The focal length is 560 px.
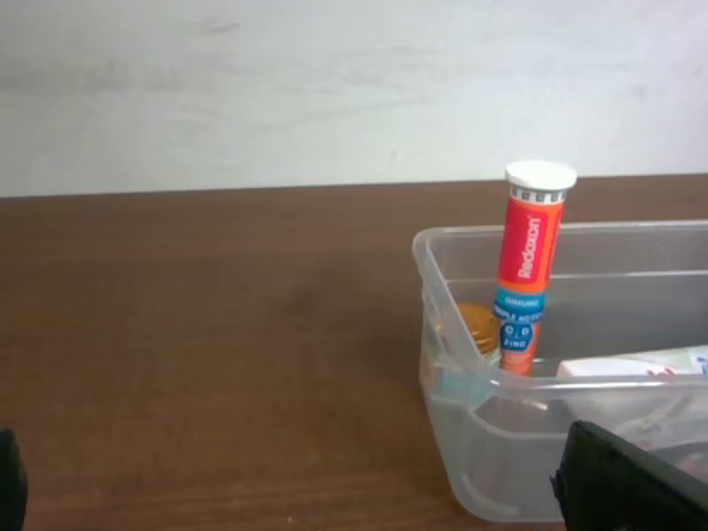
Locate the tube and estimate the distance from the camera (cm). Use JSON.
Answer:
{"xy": [526, 267], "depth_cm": 31.2}

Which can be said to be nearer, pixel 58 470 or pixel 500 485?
pixel 500 485

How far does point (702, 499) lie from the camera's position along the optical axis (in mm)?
72

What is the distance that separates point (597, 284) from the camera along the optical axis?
0.340 metres

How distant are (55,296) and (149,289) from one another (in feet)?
0.247

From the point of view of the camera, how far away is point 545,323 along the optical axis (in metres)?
0.350

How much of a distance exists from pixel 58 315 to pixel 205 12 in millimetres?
321

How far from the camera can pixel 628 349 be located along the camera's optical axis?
36.9 cm

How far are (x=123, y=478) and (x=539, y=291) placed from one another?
0.814 ft

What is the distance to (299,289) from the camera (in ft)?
1.469

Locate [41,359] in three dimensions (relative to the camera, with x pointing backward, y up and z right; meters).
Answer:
(-0.361, -0.065, -0.215)

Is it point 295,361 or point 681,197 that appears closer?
point 295,361

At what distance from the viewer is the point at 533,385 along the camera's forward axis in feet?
0.736

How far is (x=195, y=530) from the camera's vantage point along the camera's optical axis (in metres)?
0.263

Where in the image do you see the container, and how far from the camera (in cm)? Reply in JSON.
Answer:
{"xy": [466, 446], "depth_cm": 26.0}

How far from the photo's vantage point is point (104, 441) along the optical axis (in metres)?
0.304

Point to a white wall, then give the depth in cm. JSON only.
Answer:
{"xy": [260, 69], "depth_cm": 56.0}

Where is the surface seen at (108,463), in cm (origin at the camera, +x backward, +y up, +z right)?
(-29.2, -10.9, -13.5)

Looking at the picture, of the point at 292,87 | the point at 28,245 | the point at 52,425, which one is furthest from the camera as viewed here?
the point at 292,87

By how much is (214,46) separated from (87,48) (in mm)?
126
